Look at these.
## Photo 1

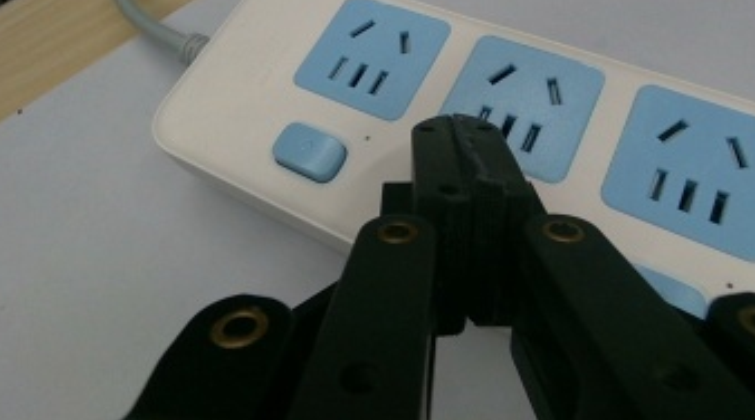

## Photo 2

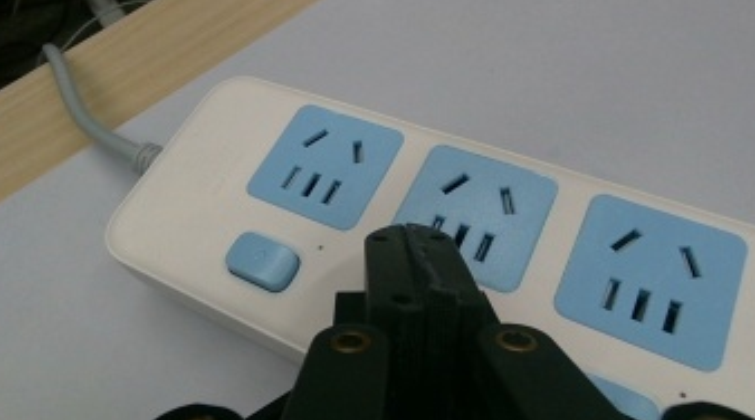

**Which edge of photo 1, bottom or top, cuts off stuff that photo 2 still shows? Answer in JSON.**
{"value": "top"}

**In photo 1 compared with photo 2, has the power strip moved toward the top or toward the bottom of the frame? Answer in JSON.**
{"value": "toward the top"}

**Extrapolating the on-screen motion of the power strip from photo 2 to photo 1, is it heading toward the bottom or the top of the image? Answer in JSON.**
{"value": "the top"}

